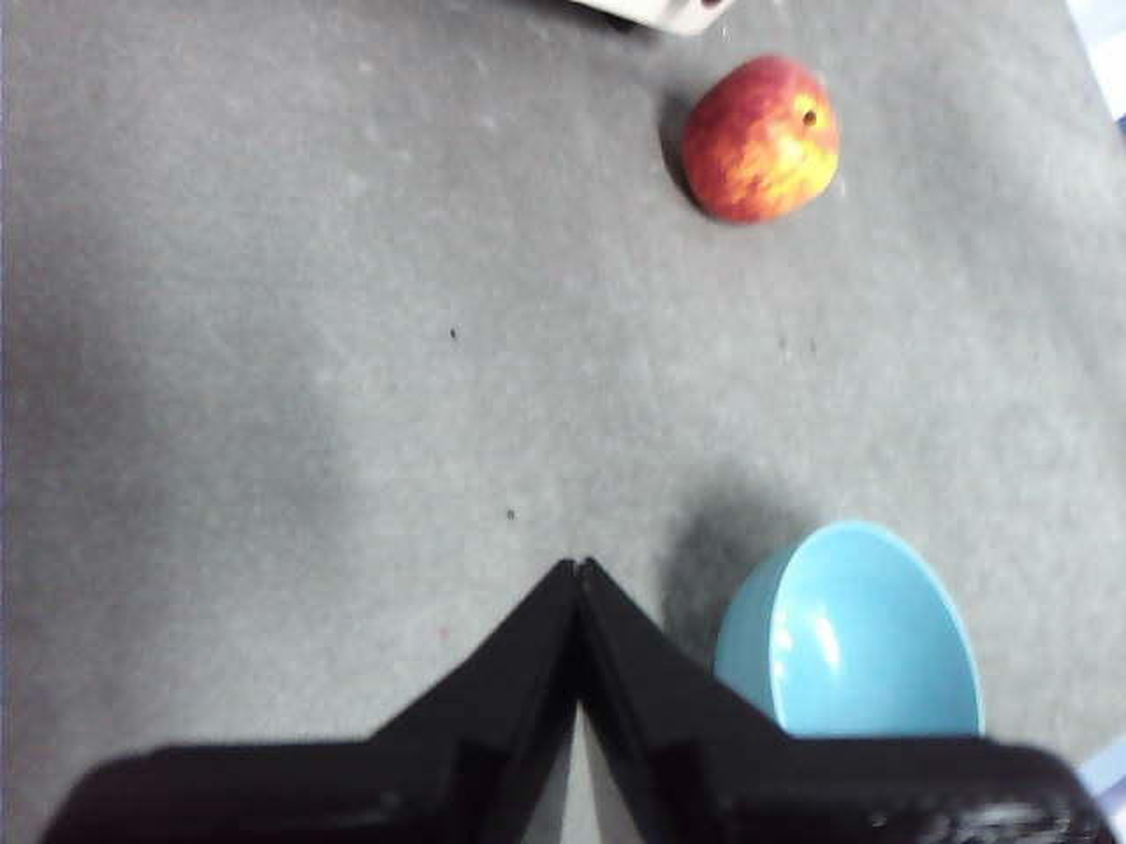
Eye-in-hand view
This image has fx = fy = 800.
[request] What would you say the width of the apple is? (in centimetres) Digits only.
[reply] 7.3
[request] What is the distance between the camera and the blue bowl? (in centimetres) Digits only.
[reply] 35.9
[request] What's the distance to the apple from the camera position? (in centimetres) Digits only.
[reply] 36.5
